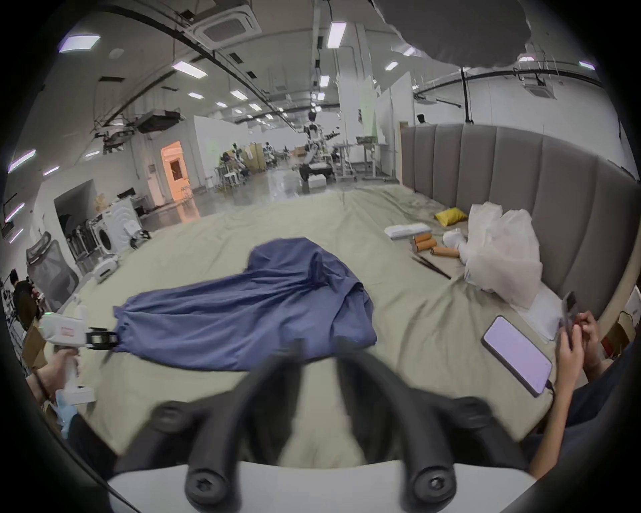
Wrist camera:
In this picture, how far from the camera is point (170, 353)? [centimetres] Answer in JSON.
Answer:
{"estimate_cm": 24.4}
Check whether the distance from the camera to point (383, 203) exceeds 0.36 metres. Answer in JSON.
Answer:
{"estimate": true}
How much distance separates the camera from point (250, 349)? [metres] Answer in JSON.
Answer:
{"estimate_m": 0.270}
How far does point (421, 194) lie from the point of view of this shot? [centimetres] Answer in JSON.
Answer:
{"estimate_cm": 80.1}
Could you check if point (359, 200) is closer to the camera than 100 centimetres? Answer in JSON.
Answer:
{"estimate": true}
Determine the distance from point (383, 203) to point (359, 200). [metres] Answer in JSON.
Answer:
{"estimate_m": 0.113}
